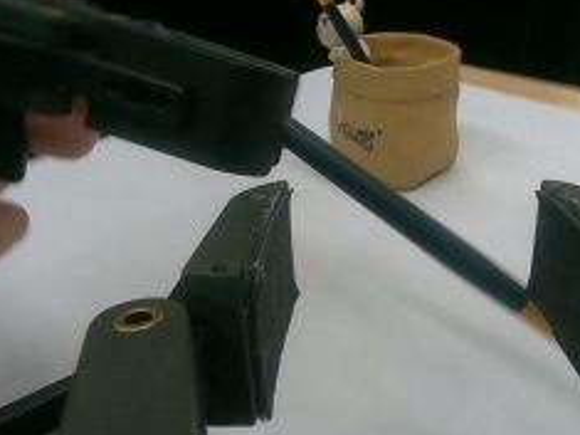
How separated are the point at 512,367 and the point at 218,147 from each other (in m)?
0.15

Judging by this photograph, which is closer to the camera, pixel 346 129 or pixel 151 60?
pixel 151 60

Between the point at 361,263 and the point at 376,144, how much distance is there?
0.272ft

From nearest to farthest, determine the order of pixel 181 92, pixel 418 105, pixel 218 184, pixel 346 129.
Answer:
pixel 181 92 → pixel 418 105 → pixel 346 129 → pixel 218 184

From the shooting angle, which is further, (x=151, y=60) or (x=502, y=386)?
(x=502, y=386)

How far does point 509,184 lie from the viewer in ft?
1.03

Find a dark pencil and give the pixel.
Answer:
(398, 206)

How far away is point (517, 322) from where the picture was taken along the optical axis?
216 mm

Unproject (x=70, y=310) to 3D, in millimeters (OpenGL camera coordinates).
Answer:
(-102, -44, -272)

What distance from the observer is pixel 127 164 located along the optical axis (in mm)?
412

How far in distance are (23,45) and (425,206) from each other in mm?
239

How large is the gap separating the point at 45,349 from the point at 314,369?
0.12 m

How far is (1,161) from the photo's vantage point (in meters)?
0.15

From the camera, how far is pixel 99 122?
117mm

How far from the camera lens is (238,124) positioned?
4.42 inches

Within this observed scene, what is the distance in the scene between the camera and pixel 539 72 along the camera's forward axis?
1322 mm

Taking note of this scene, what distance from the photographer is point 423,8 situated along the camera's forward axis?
53.53 inches

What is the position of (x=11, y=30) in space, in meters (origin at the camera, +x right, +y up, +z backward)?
(-0.049, 0.033, -0.107)
